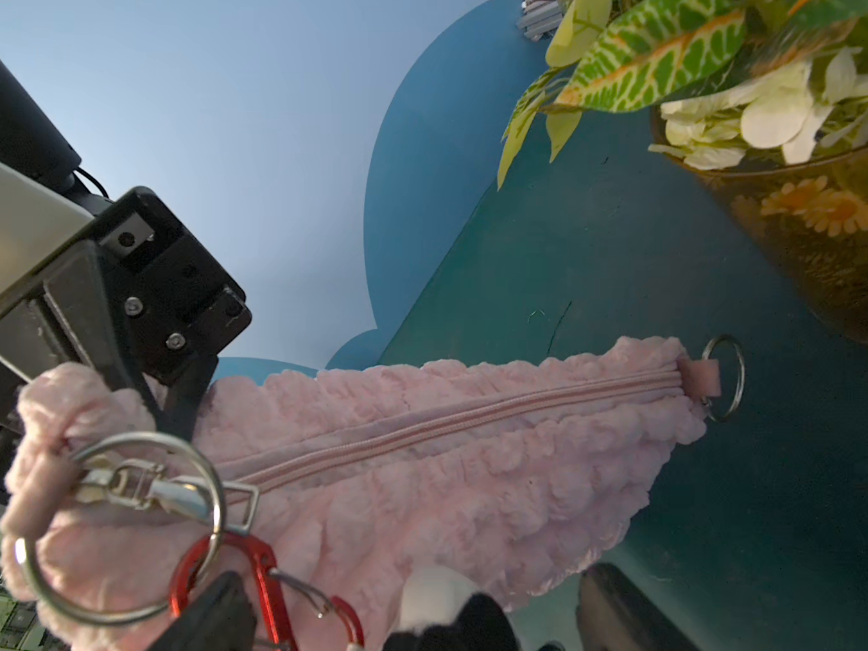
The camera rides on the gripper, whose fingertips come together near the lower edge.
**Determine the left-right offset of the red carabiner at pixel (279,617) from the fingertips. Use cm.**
4 to the left

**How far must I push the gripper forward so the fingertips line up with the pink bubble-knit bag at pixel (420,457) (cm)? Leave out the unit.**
7

